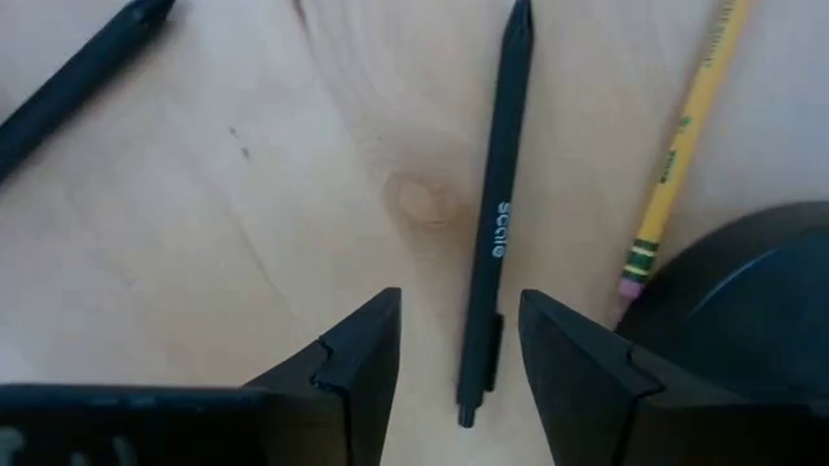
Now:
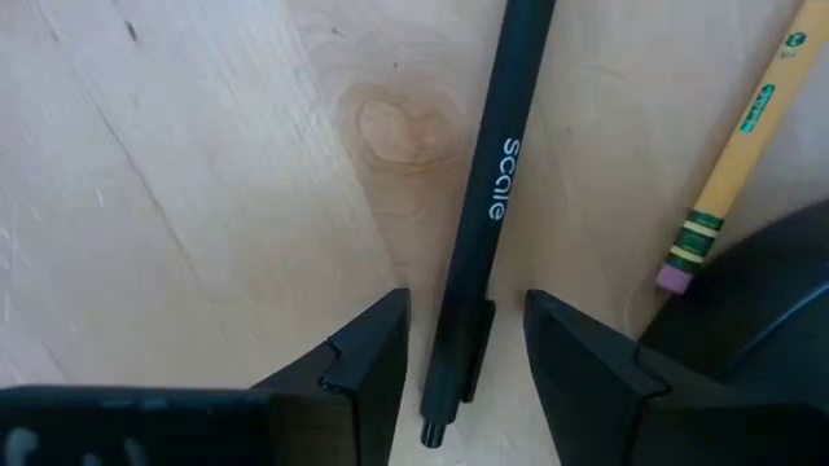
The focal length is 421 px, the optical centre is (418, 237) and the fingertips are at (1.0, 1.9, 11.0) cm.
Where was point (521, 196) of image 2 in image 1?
[515, 242]
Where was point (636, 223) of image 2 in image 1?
[598, 253]
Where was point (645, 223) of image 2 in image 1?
[604, 252]
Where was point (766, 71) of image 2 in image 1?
[671, 143]
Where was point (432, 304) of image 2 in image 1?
[458, 323]
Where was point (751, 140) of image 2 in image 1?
[668, 187]
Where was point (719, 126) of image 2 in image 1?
[646, 181]
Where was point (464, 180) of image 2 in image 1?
[474, 232]
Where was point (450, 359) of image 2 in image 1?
[475, 359]
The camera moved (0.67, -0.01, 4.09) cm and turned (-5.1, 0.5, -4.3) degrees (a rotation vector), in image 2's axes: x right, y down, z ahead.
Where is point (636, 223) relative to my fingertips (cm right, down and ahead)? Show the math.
Match in image 1: (598, 253)
Lens distortion: small
Corrected for the turn = (598, 253) rotated by (5.1, -0.5, 4.3) degrees = (593, 229)
Shift in x = 593 - 636 = -43 px
Pixels from centre = 593 - 418 = 175 px
Depth = (focal length × move right - pixels from centre × move ahead) / shift = (421 × 0.67 - 175 × 4.09) / (-43) = (282.07 - 715.75) / (-43) = -433.68 / (-43) = 10.1 cm
Right of the camera = (x - centre x) × depth / focal length = (636 - 418) × 10.1 / 421 = 5.2 cm
Down from the camera = (y - centre y) × depth / focal length = (223 - 237) × 10.1 / 421 = -0.3 cm
From the fingertips = (right, down, depth) - fingertips = (5.2, -0.3, 10.1) - (1.0, 1.9, 11.0) = (4.2, -2.2, -0.9) cm
Would closing now pinch that exact spot? no
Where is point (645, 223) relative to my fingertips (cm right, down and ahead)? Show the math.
Match in image 1: (604, 252)
Lens distortion: small
Corrected for the turn = (604, 252) rotated by (5.1, -0.5, 4.3) degrees = (599, 228)
Shift in x = 599 - 645 = -46 px
Pixels from centre = 599 - 418 = 181 px
Depth = (focal length × move right - pixels from centre × move ahead) / shift = (421 × 0.67 - 181 × 4.09) / (-46) = (282.07 - 740.29) / (-46) = -458.22 / (-46) = 10.0 cm
Right of the camera = (x - centre x) × depth / focal length = (645 - 418) × 10.0 / 421 = 5.4 cm
Down from the camera = (y - centre y) × depth / focal length = (223 - 237) × 10.0 / 421 = -0.3 cm
From the fingertips = (right, down, depth) - fingertips = (5.4, -0.3, 10.0) - (1.0, 1.9, 11.0) = (4.4, -2.2, -1.0) cm
Would closing now pinch that exact spot? no
